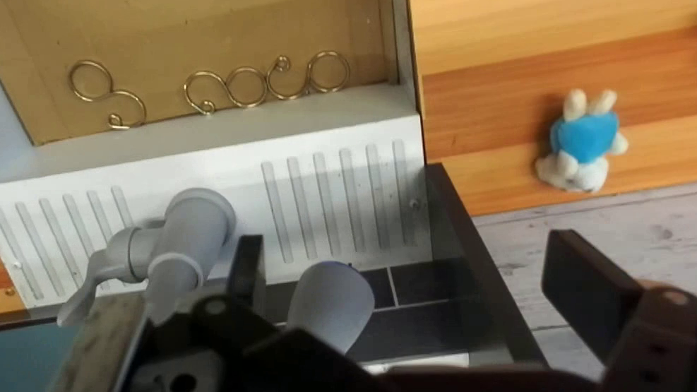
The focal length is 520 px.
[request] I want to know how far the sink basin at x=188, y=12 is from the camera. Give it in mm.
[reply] It's roughly 396mm from the lens.
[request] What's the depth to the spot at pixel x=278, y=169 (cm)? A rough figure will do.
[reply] I'd estimate 36cm.
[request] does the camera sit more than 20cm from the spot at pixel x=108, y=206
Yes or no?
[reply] Yes.
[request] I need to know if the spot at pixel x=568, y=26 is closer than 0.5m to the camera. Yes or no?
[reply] Yes.
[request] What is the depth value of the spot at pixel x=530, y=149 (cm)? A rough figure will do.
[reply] I'd estimate 35cm.
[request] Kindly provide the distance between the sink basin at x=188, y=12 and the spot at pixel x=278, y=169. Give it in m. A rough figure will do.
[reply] I'd say 0.15m.
